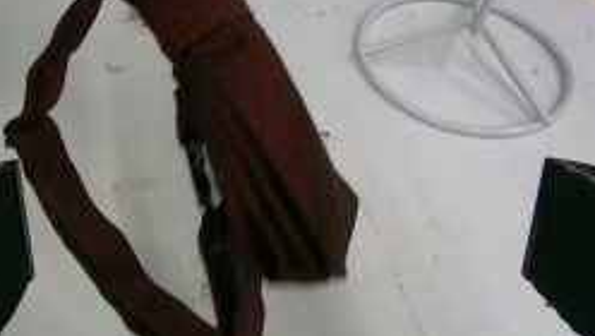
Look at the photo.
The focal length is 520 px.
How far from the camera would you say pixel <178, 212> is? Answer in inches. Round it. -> It's roughly 10 inches from the lens.
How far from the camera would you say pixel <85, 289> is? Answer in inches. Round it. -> It's roughly 9 inches from the lens.
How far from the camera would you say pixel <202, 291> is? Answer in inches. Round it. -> It's roughly 9 inches from the lens.
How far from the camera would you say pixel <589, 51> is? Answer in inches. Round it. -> It's roughly 15 inches from the lens.
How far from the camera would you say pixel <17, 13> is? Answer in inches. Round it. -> It's roughly 13 inches from the lens.
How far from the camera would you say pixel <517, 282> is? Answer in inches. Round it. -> It's roughly 10 inches from the lens.
